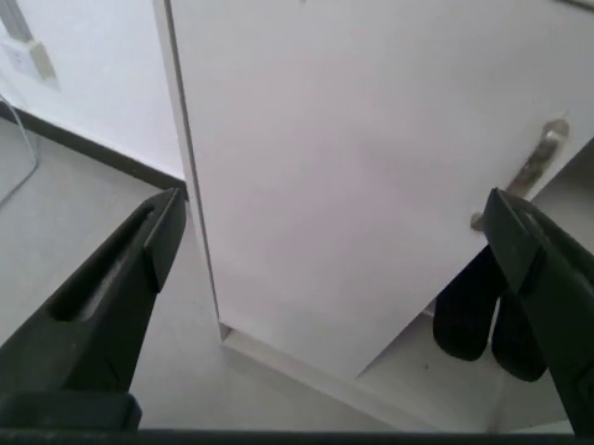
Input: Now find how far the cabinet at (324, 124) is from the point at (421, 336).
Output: 603 mm.
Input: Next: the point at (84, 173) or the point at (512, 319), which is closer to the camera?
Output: The point at (512, 319).
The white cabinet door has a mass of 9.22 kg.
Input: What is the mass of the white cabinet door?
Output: 9.22 kg
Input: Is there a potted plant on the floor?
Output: No, there isn't one.
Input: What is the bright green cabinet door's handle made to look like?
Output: The door is white, not green; its handle looks metallic.
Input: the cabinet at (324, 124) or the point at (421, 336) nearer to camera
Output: The cabinet at (324, 124).
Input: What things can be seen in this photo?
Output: Cabinet, door, handle, dark slipper-like items, wall, outlet, cable, floor, gripper fingers.
